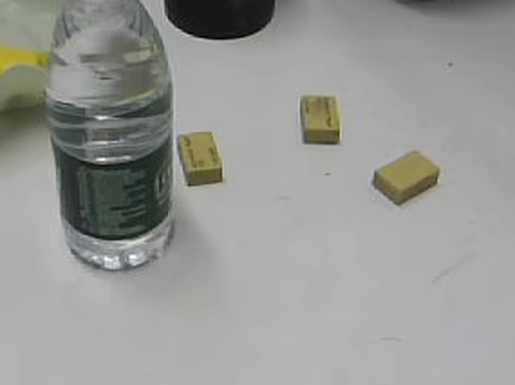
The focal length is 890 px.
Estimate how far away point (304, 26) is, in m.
0.611
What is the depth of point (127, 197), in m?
0.416
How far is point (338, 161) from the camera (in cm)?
51.7
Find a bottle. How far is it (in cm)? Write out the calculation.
Location: (109, 118)
Endpoints: (46, 99), (172, 99)
Apparent span = 172 - 46 = 126 px
Real span: about 5.5 cm
Depth = focal length * real span / apparent span = 890 * 5.5 / 126 = 38.8 cm
